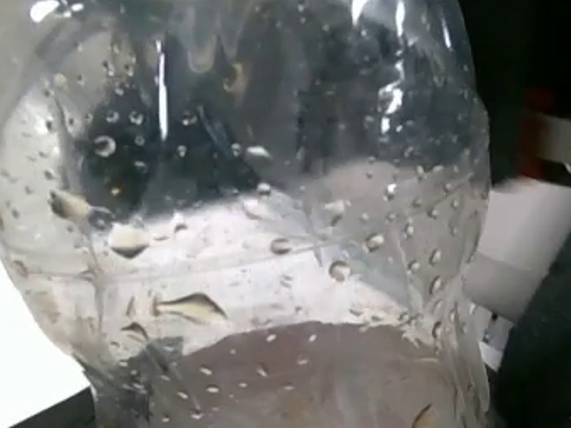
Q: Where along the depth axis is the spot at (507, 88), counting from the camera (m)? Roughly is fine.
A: about 0.14 m
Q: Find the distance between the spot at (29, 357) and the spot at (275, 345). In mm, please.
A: about 605 mm
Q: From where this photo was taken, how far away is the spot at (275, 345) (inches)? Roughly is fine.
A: about 3 in
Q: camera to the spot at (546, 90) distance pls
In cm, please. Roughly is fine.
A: about 14 cm
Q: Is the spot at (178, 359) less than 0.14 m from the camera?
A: yep
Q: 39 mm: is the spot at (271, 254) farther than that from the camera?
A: yep
